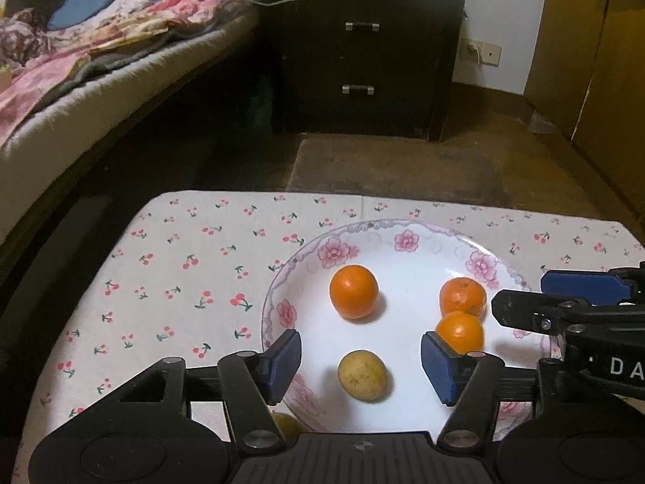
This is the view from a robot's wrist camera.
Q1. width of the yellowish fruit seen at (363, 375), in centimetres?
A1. Looks like 2.8 centimetres.

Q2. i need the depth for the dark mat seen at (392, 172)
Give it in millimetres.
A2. 408 millimetres.

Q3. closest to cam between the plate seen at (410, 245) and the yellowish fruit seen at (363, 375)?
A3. The nearer one is the yellowish fruit.

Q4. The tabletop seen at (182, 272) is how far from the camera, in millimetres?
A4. The tabletop seen at (182, 272) sits about 254 millimetres away.

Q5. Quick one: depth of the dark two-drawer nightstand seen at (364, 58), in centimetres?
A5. It's roughly 84.2 centimetres from the lens.

